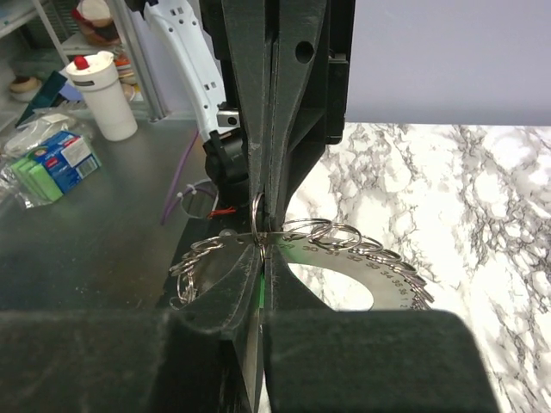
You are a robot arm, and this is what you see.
(1) Tell me the distance from the viewpoint to point (501, 120). Use centimeters.
Solution: 74.2 cm.
(2) Can you tell how far point (448, 226) is from the camera in centimeters?
Solution: 53.6 cm.
(3) Which one is less deep in the scene, point (84, 50) or point (71, 274)?
Solution: Point (71, 274).
(4) In the actual world, point (404, 215) is how far from point (71, 274) in centimeters?
Solution: 53.5 cm.
(5) How far into the scene is point (404, 215), counting from the camera in centimeters?
Solution: 55.7 cm.
(6) What's the z-distance of point (6, 295) from the camera in centimeters?
Solution: 49.4 cm.
(7) Tell me how far into the scene point (110, 248) sits, measured from the camera. Use centimeters.
Solution: 54.6 cm.
